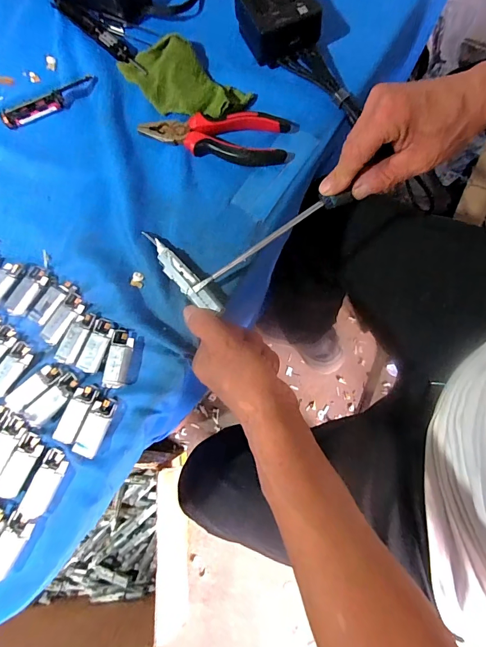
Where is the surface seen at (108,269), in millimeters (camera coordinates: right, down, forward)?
(-128, -55, 355)

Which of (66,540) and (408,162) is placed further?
(66,540)

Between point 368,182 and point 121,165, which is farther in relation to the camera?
point 121,165

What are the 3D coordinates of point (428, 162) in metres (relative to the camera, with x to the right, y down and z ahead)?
(0.145, -0.126, 0.255)

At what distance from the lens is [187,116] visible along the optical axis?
1.196ft

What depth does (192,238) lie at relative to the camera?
35.9cm

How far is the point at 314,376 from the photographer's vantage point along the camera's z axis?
37.61 inches

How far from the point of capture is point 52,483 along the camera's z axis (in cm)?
33.1

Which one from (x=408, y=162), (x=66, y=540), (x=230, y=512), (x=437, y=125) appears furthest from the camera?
(x=230, y=512)

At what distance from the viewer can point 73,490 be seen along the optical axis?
1.095ft

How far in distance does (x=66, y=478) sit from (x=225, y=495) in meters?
0.204

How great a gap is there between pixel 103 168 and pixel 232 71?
0.182 metres

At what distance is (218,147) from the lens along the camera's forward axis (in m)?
0.356

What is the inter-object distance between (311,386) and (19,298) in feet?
2.406

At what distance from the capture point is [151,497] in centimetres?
91.9

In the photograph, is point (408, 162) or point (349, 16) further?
point (349, 16)

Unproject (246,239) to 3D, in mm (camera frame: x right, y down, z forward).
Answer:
(4, -87, 354)

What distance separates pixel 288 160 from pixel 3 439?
14.28 inches

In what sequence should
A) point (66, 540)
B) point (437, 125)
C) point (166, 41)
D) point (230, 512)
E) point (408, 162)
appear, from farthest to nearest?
point (230, 512) → point (166, 41) → point (66, 540) → point (408, 162) → point (437, 125)

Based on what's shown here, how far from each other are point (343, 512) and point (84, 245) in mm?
324

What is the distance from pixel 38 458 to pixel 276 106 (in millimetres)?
406

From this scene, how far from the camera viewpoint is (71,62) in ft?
1.314

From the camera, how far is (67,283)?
358 millimetres
